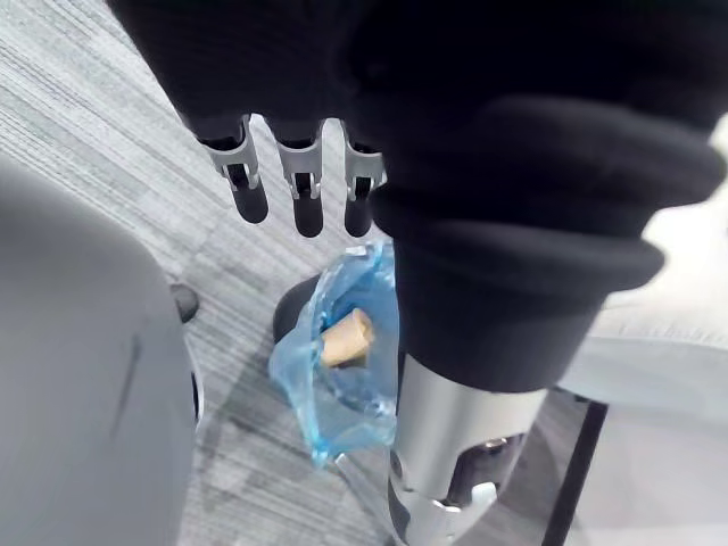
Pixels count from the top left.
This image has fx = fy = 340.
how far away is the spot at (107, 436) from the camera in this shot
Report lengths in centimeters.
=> 17 cm.
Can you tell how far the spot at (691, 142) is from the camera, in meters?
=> 0.04 m.
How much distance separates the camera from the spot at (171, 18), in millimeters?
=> 56 mm.
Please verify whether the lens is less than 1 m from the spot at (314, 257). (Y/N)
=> Y.
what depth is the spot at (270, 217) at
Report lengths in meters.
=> 0.61 m.
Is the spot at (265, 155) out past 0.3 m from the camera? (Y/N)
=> Y.
